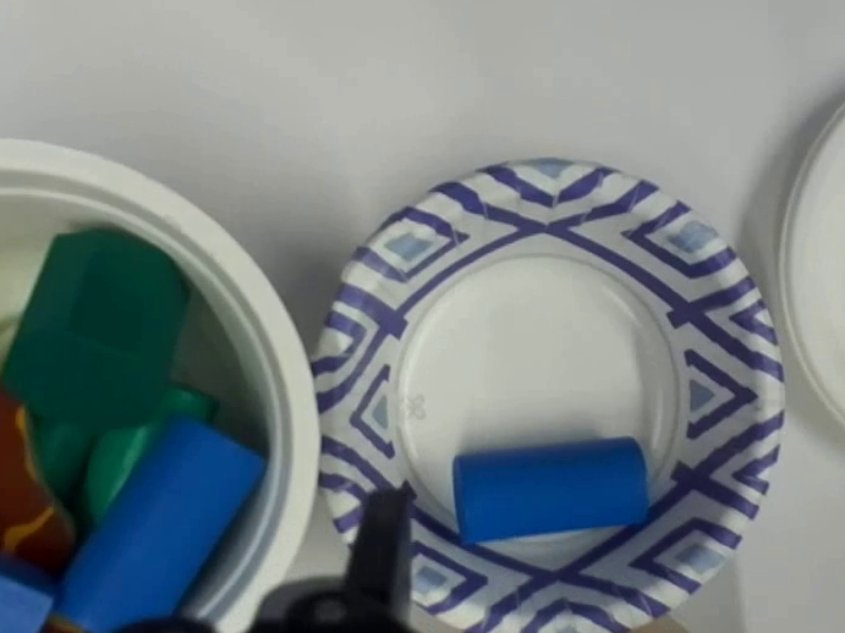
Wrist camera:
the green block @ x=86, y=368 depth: 9.3 in
